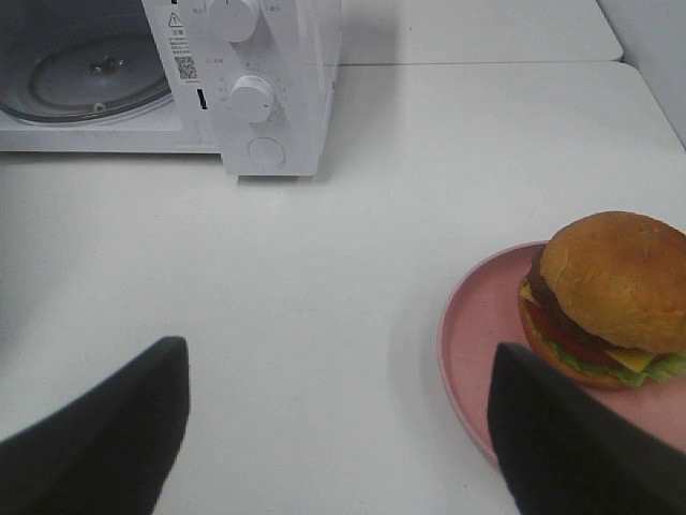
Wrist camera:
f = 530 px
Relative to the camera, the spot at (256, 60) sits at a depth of 17.3 inches.
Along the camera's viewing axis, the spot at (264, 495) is 13.3 inches out.
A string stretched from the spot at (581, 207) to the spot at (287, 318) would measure 11.1 inches.
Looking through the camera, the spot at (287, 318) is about 16.8 inches away.
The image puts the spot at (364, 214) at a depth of 19.9 inches.
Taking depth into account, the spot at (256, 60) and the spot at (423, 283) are 9.0 inches apart.
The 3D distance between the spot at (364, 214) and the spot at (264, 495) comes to 10.1 inches.
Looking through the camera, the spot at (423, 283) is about 17.4 inches away.
